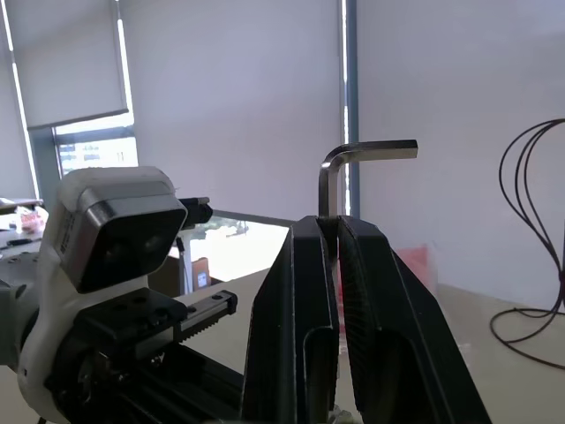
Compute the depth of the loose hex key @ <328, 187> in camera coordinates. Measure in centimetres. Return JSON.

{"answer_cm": 10.5}

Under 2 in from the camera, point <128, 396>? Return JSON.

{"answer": false}

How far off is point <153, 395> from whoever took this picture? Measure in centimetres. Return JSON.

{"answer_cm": 12.1}

